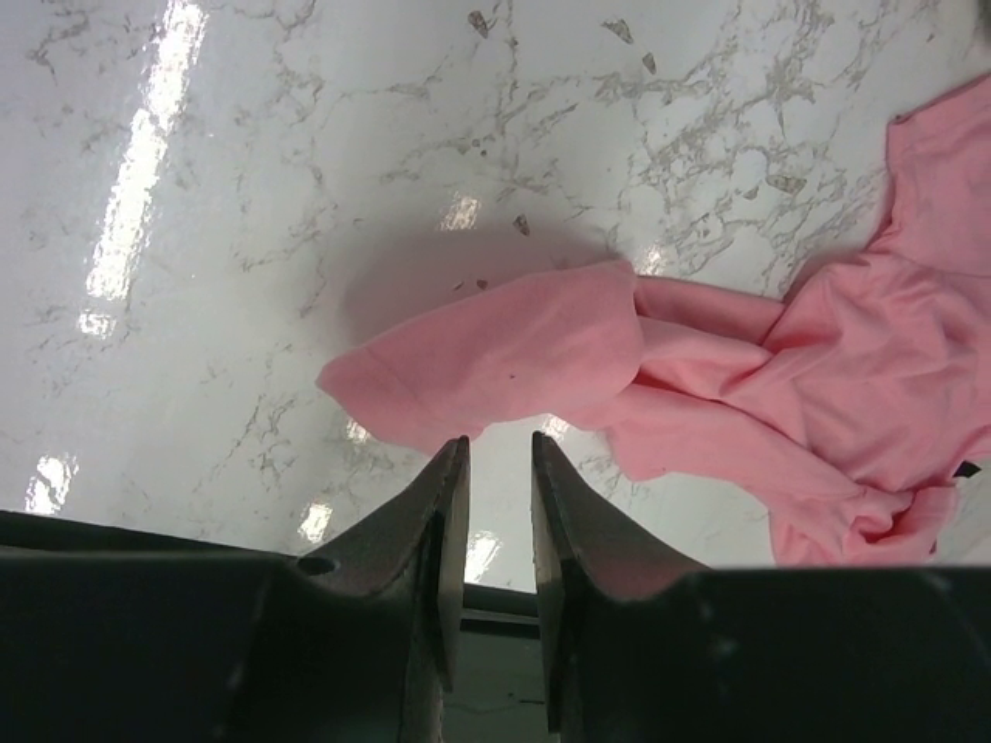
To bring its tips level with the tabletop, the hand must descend 15 centimeters.
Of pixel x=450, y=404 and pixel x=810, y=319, pixel x=810, y=319 is lower.
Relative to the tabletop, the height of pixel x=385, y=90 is 0 centimeters.
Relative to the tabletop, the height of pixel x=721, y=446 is 2 centimeters.
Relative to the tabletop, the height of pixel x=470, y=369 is 6 centimeters.
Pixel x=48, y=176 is 0 centimeters above the tabletop.
